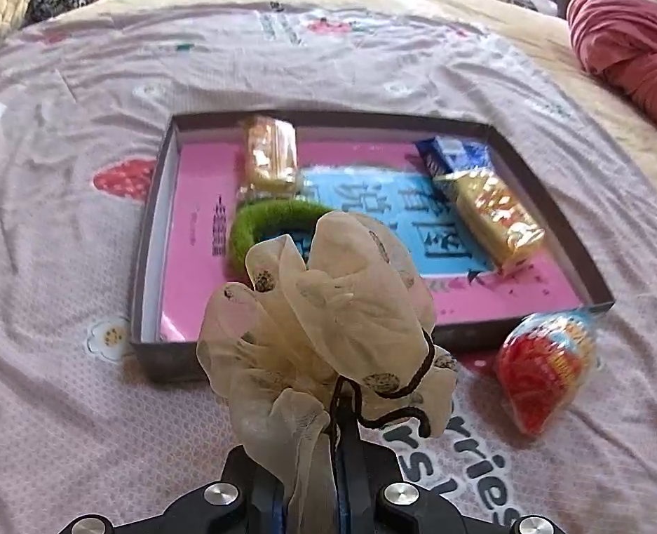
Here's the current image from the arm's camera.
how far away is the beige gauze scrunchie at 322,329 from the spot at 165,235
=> 21.7 centimetres.
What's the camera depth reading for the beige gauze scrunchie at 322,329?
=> 9.6 centimetres.
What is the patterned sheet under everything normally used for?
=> It is normally used to cover a bed.
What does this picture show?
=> A gripper holds a sheer beige piece of gathered fabric above a patterned bedsheet, with a shallow pink and blue box holding wrapped snacks and a fuzzy green band, and a red package beside it.
